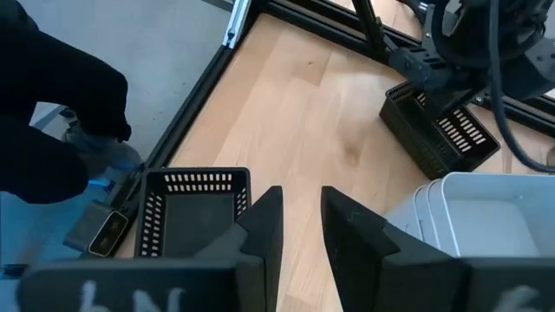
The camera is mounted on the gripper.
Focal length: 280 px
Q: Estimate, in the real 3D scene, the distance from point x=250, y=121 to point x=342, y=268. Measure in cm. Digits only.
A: 33.4
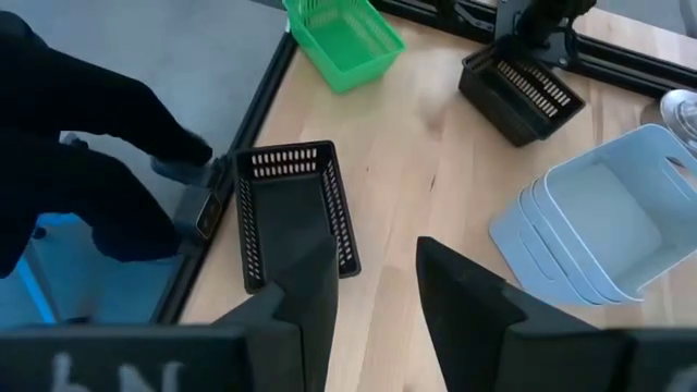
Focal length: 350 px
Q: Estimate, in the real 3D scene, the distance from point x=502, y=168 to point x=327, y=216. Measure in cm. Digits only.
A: 25.7
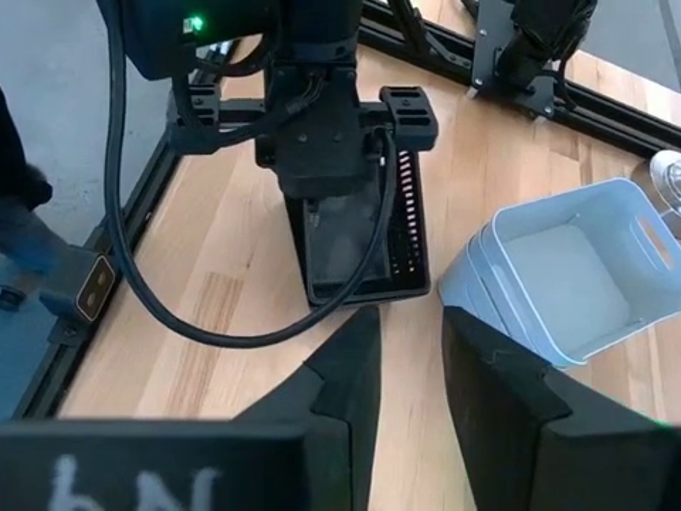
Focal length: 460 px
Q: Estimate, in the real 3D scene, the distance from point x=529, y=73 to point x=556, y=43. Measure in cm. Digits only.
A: 6.4
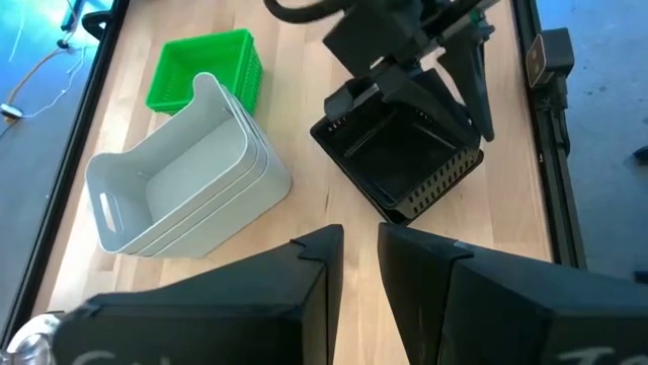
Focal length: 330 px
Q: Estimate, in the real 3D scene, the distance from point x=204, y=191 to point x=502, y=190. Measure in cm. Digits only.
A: 33.5
